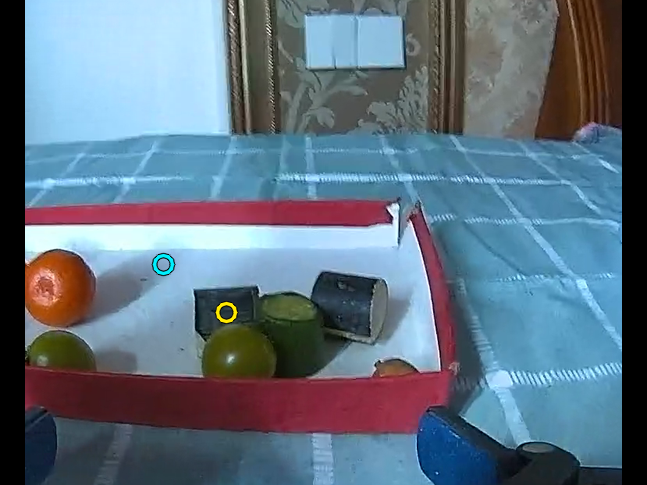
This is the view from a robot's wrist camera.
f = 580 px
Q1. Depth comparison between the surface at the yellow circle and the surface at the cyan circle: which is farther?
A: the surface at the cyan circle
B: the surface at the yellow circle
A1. A

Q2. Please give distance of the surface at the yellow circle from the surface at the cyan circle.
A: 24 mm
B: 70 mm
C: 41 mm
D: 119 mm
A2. D

